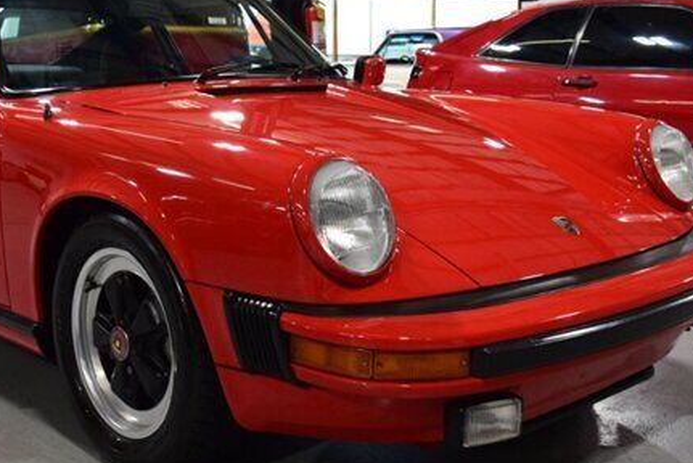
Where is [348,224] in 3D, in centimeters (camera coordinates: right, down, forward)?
(0, -1, 159)

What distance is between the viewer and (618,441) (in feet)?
7.00

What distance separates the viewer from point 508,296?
1.62 m

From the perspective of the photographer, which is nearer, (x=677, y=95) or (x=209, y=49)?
(x=209, y=49)

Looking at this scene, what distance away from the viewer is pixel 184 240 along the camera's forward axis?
66.4 inches

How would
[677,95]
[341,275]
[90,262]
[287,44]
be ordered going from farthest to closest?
[677,95]
[287,44]
[90,262]
[341,275]

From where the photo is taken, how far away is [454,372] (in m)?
1.51

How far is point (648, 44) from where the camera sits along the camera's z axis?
4644mm

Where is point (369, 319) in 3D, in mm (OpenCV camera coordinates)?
(38, 150, 1511)

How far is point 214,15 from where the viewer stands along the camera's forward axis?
2702 millimetres

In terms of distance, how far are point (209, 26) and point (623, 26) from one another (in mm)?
2880

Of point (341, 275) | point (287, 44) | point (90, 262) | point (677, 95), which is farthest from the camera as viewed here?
point (677, 95)

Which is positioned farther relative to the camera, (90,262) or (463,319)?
(90,262)

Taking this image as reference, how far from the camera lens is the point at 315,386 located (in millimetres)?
1551

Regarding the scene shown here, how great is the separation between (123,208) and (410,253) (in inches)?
25.2

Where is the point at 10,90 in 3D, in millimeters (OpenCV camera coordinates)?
(-876, -366, 2249)

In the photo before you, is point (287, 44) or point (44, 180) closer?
point (44, 180)

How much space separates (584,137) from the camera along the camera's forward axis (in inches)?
91.7

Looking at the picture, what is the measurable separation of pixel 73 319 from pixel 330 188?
80 cm

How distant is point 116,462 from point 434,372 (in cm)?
86

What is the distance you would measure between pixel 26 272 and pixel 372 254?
39.3 inches

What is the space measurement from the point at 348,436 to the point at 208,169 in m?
0.57

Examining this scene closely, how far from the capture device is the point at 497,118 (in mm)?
2439
